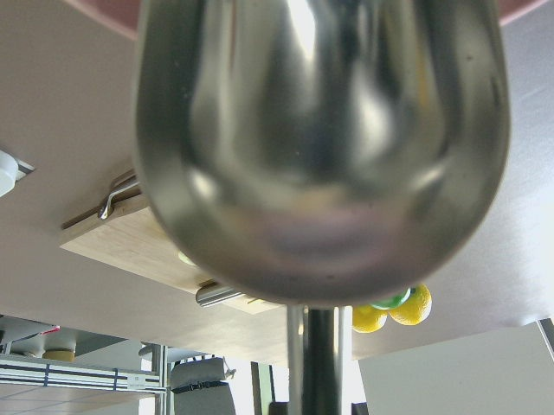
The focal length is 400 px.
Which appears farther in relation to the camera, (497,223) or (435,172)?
(497,223)

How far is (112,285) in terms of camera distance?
0.51 meters

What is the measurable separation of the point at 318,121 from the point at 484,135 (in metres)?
0.04

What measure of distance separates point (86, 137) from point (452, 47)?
0.850 ft

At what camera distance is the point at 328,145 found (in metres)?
0.09

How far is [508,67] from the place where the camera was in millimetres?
272

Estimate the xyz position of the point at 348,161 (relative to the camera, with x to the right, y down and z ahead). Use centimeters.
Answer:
(1.6, -1.0, 9.2)

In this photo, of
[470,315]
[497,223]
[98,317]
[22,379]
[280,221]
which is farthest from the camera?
[22,379]

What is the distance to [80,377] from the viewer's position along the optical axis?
4.053ft

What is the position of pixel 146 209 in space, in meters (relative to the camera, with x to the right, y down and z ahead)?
(-0.111, 0.003, 0.339)

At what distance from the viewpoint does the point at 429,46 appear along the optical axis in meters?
0.10

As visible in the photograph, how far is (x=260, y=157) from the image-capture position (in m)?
0.09

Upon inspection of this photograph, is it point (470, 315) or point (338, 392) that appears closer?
point (338, 392)

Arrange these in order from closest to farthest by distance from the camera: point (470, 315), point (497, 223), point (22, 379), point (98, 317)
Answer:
point (497, 223) → point (98, 317) → point (470, 315) → point (22, 379)

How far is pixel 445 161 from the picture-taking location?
0.09 meters

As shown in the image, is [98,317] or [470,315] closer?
[98,317]

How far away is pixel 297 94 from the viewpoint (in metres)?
0.09

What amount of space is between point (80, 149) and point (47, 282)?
0.865 ft

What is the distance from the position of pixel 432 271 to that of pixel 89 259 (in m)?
0.42

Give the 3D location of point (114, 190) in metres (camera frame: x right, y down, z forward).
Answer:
(-0.134, -0.013, 0.328)

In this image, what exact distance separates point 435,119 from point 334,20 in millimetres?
35

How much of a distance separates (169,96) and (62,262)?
16.37 inches

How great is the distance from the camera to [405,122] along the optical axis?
94mm
